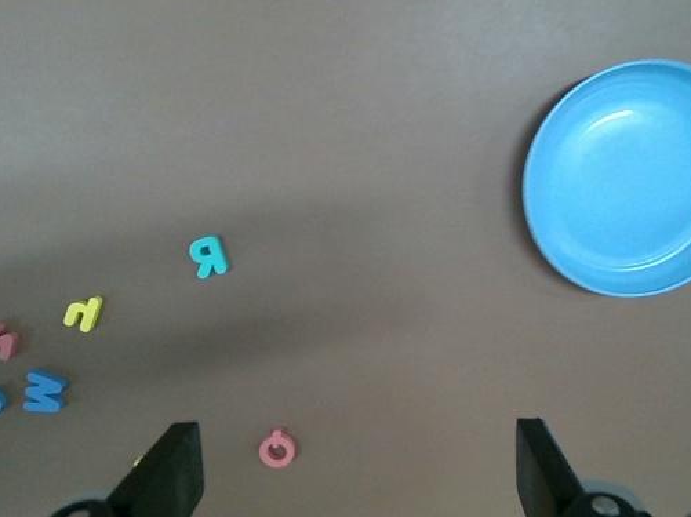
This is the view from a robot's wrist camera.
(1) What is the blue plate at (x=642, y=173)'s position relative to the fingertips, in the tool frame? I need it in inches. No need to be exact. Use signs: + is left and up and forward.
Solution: -9, 3, 12
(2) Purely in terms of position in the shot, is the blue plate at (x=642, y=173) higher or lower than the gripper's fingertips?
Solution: higher
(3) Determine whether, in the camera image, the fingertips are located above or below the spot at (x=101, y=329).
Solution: below
